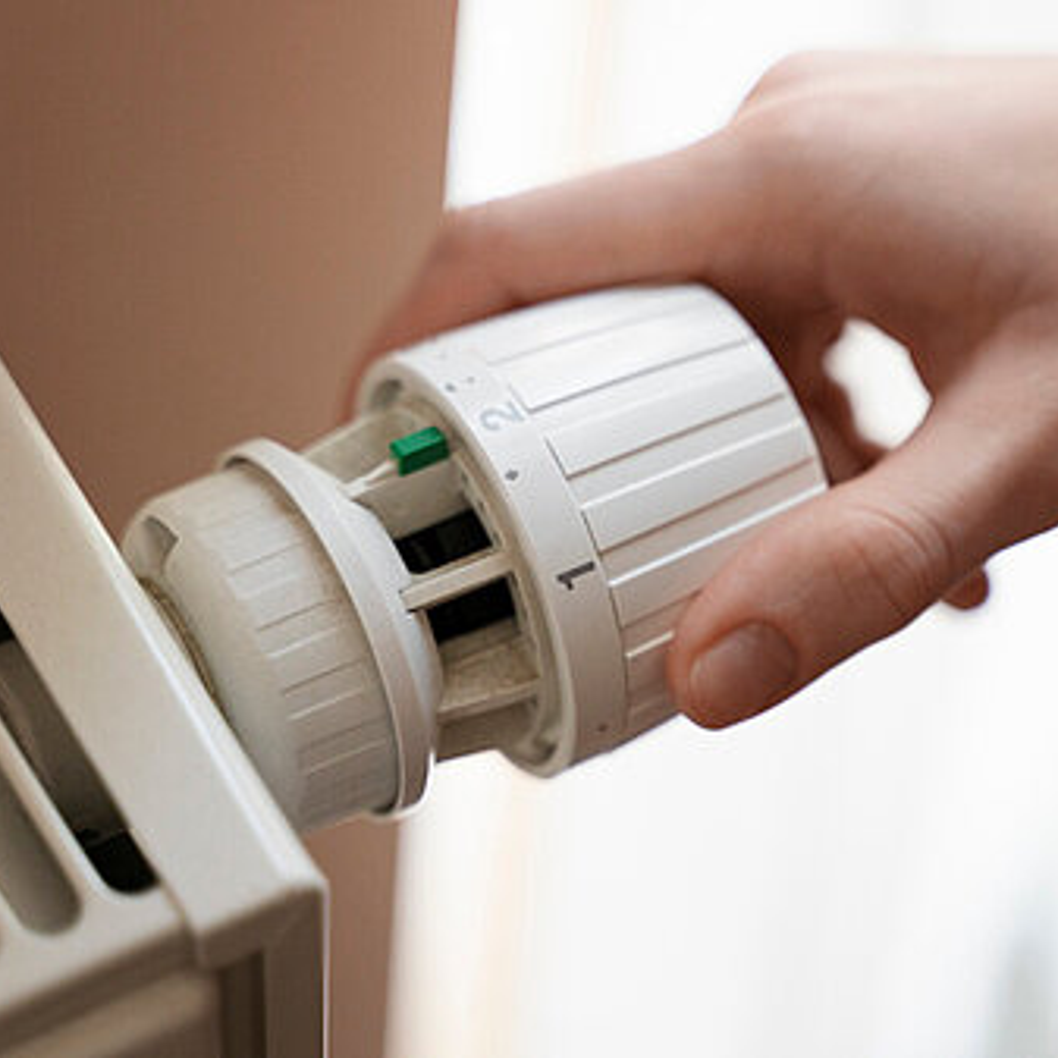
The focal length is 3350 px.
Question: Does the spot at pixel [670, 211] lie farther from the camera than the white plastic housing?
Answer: yes

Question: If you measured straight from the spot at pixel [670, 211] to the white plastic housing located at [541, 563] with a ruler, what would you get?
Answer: 9.0 cm

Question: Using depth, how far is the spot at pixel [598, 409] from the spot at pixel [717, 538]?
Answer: 2.4 cm

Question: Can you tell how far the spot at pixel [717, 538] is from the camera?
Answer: 43.5 cm

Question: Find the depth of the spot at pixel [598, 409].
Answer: 42.8 cm

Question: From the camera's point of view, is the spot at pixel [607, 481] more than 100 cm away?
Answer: no

